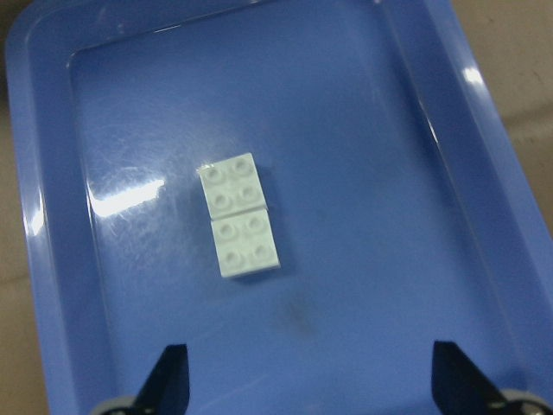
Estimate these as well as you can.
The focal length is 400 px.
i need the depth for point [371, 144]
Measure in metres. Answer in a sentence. Point [371, 144] is at a depth of 0.248 m.
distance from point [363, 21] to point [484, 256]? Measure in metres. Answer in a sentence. The vector from point [363, 21] to point [484, 256] has a length of 0.169 m.
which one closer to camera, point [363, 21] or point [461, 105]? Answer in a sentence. Of point [363, 21] and point [461, 105], the camera is closer to point [461, 105].
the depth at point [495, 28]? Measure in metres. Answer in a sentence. From the lens, point [495, 28] is about 0.264 m away.
